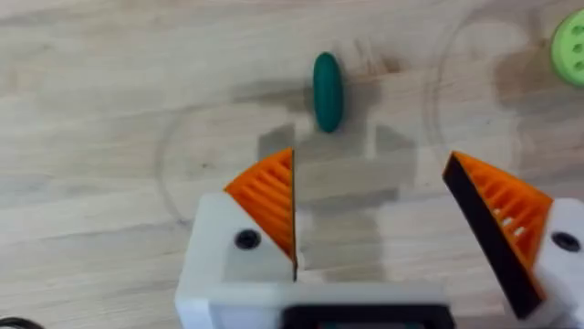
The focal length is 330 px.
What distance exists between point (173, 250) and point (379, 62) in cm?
34.4

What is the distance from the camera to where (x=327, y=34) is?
40.6 centimetres

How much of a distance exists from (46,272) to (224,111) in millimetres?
305

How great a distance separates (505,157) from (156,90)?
17.10 inches

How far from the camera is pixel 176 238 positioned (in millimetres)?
416

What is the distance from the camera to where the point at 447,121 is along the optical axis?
1.320 feet

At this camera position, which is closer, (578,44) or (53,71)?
(578,44)

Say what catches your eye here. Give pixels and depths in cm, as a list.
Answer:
- vegetable (328,90): 37.6 cm

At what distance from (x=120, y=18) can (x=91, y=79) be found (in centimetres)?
8.5

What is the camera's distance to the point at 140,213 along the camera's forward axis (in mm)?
417

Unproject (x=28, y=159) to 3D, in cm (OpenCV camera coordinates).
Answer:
(-33.0, -1.1, 42.0)

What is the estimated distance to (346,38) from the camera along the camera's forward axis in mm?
406

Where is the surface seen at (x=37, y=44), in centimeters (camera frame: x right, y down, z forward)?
(-31.8, -15.6, 41.9)

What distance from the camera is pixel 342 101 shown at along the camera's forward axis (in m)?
0.386

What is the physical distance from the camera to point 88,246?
1.378ft

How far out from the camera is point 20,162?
0.421m
